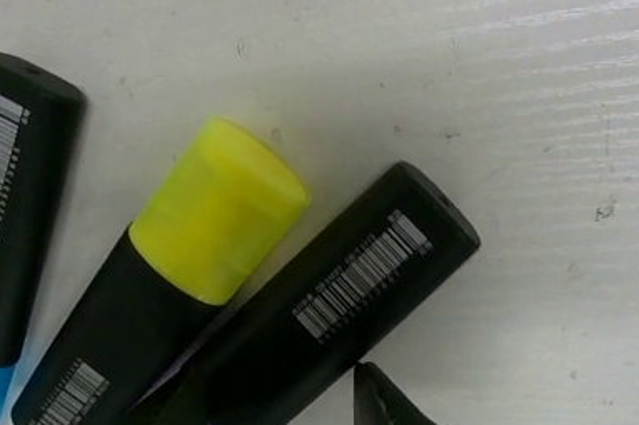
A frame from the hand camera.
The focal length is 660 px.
### right or left: where does the blue-capped highlighter seen at (x=20, y=120) have to go to get to the yellow-capped highlighter seen at (x=231, y=197)?
a: left
b: right
b

### In the image, should the blue-capped highlighter seen at (x=20, y=120) move up or down to reach the yellow-capped highlighter seen at (x=231, y=197)?
a: up
b: down
b

